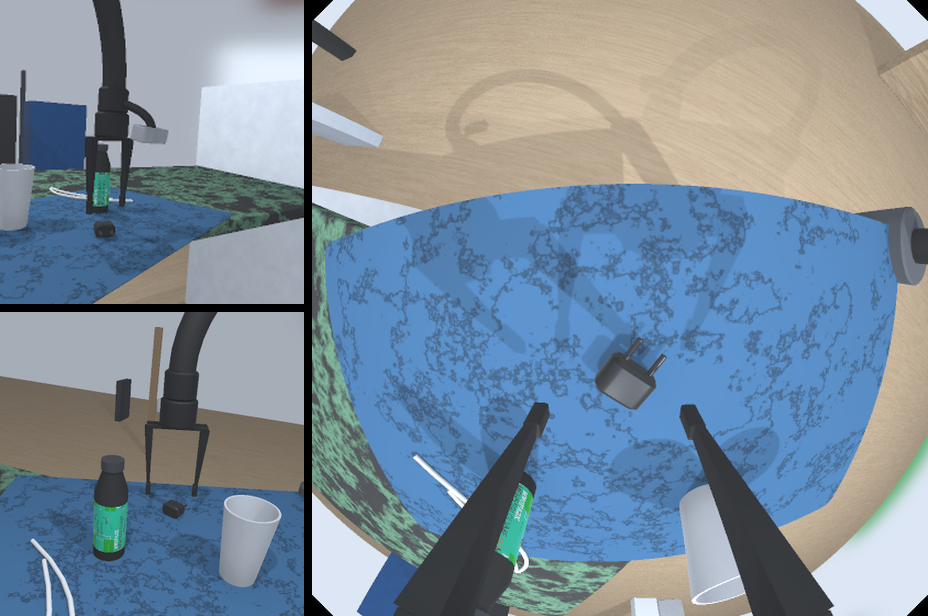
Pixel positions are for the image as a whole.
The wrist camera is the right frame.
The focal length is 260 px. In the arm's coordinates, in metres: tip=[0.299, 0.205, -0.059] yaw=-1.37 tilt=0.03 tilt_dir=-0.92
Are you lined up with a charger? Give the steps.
Charger: pixel (628, 377)
Spot straight below the gripper: (613, 395)
Error right in the picture ≈ 0.007 m
Error up in the picture ≈ 0.012 m
Picture right, in the arm's axes = (cos(yaw), sin(yaw)) = (cos(-1.37), sin(-1.37)) = (0.199, -0.980)
Picture up, in the arm's axes = (-sin(yaw), cos(yaw)) = (0.980, 0.199)
Move = error right · picture right + error up · picture up = 0.007 · (0.199, -0.980) + 0.012 · (0.980, 0.199) = (0.013, -0.004) m
Goal = tip + move = (0.299, 0.205) + (0.013, -0.004) = (0.312, 0.201) m
Length of the move = √(0.013² + (-0.004)²) = 0.014 m
Lined up (within 0.02 m)? 0.014 < 0.02, so yes
